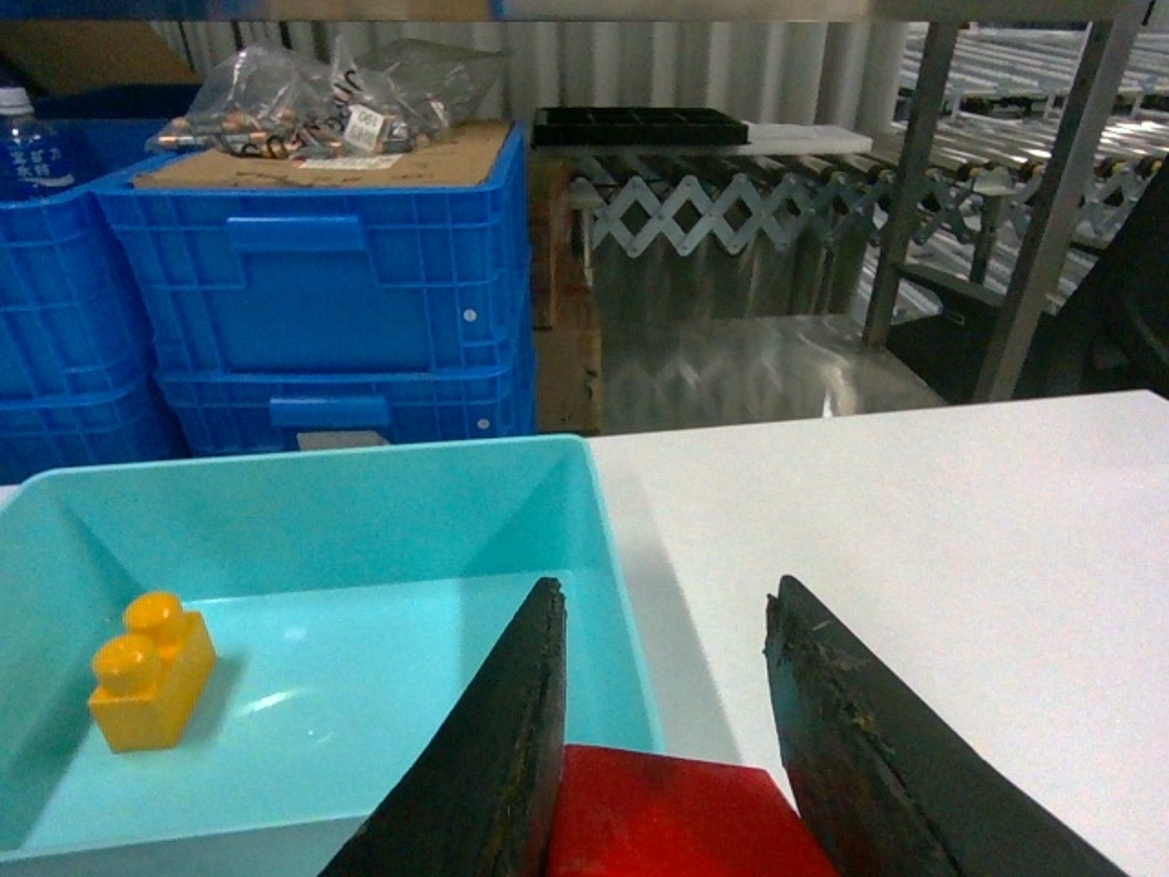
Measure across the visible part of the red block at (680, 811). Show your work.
True size ~ 2.6 cm
Endpoints: (556, 811), (795, 811)
Size in the image = 795 - 556 = 239 px
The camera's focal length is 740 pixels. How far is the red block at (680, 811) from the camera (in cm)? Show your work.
Distance from the camera = focal length * true size / size in the image = 740 * 2.6 / 239 = 8.1 cm
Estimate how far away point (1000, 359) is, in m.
1.089
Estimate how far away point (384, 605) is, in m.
0.461
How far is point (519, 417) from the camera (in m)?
0.794
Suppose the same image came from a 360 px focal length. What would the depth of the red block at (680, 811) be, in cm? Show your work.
Distance from the camera = focal length * true size / size in the image = 360 * 2.6 / 239 = 3.9 cm
